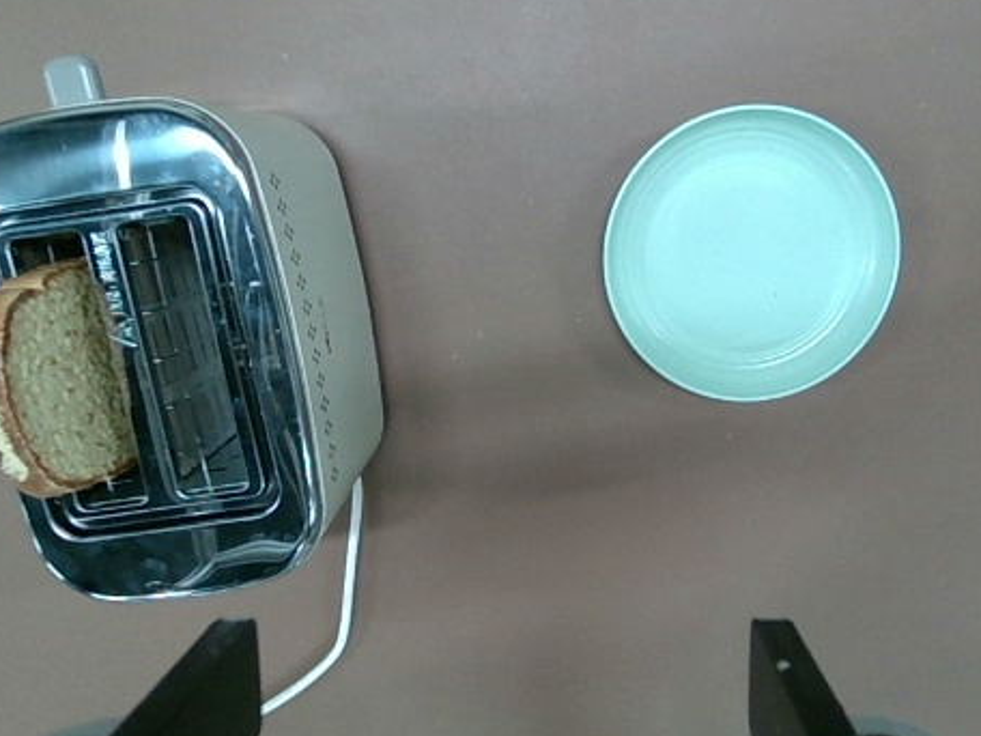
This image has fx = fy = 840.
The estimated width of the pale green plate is 19.9cm.
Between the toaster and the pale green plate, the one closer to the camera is the toaster.
